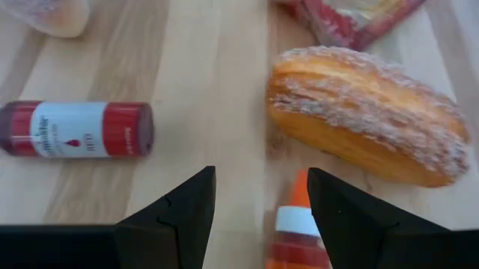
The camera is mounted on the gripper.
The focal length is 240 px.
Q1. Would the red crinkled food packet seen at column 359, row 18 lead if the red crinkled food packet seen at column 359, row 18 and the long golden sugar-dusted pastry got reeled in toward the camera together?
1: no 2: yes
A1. 1

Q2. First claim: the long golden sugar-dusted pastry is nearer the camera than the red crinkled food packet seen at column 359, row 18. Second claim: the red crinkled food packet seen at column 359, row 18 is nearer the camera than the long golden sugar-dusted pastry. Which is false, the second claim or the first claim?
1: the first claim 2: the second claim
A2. 2

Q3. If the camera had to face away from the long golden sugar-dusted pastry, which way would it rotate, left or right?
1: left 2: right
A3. 1

